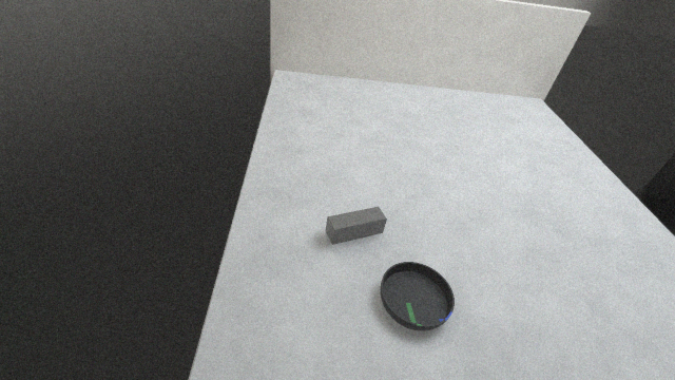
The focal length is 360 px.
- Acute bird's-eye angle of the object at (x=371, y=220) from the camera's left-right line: 22°
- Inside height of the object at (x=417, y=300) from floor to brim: 0.015 metres
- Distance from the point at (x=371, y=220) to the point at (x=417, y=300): 0.127 metres
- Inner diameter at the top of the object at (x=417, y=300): 0.089 metres
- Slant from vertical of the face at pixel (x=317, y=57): 0°
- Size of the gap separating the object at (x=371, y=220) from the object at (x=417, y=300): 0.069 metres
